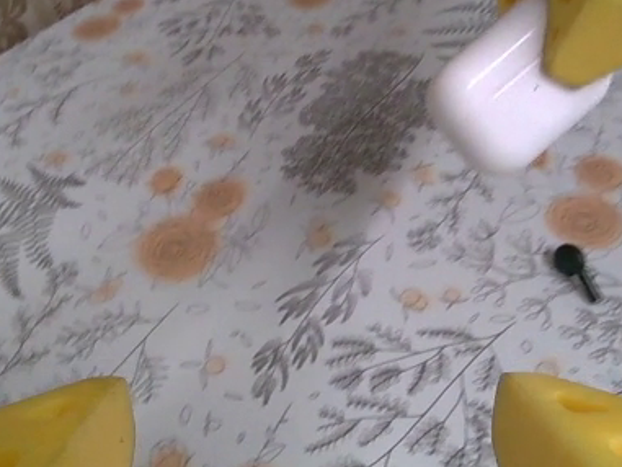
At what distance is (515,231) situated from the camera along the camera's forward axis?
342 mm

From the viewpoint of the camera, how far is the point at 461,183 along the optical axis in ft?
1.208

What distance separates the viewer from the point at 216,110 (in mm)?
430

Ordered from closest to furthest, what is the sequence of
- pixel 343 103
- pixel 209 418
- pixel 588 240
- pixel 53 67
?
pixel 209 418 < pixel 588 240 < pixel 343 103 < pixel 53 67

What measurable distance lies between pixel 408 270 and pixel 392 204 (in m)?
0.047

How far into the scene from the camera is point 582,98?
7.96 inches

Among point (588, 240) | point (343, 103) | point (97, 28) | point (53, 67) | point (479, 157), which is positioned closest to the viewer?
point (479, 157)

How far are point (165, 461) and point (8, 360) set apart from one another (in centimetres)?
9.9

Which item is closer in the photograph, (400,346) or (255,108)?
(400,346)

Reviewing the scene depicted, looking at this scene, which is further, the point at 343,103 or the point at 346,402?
the point at 343,103

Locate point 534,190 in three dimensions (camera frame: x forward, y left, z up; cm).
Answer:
(36.0, -12.6, 2.5)

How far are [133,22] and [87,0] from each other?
8.1 centimetres

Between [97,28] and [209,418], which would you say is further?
[97,28]

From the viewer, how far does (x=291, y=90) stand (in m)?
0.439

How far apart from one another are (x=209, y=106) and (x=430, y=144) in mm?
153

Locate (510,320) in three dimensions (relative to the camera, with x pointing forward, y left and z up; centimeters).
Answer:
(30.6, -9.4, -4.1)

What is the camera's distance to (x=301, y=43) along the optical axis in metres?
0.479

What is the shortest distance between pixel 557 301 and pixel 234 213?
0.176 m

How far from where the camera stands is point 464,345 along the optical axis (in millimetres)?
299

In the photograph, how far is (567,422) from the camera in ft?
0.249

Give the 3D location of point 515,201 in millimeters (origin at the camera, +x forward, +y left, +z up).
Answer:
(355, -113, 18)

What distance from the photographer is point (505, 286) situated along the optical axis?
31.9 cm

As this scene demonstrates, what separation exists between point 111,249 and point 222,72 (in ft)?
0.568
